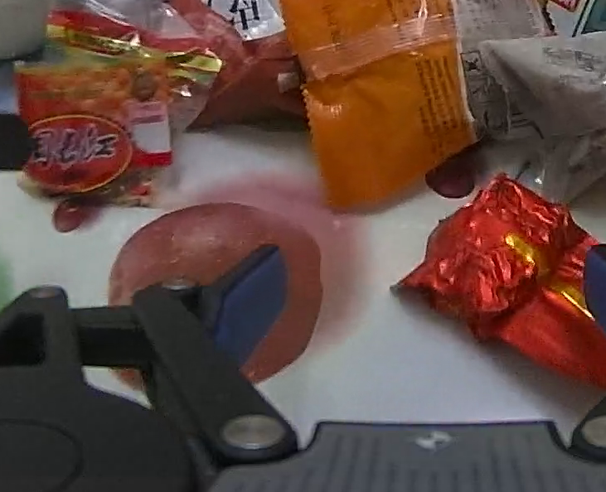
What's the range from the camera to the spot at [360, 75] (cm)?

The spot at [360, 75] sits 21.1 cm from the camera.

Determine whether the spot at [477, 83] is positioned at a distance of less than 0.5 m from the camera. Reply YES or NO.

YES

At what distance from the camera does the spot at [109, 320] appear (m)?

The distance between the lens and the spot at [109, 320] is 0.092 m.

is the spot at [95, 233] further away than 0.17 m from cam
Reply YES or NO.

YES

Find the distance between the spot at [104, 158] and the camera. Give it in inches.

The spot at [104, 158] is at a depth of 9.8 in.

